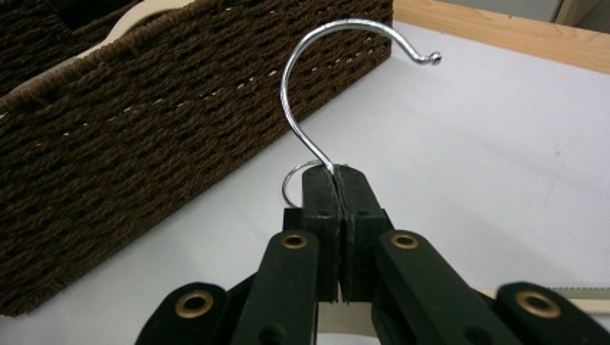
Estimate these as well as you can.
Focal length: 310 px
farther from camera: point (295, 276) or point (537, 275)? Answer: point (537, 275)
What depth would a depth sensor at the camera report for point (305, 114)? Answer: 10.8 inches
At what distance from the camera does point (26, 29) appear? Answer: 12.6 inches
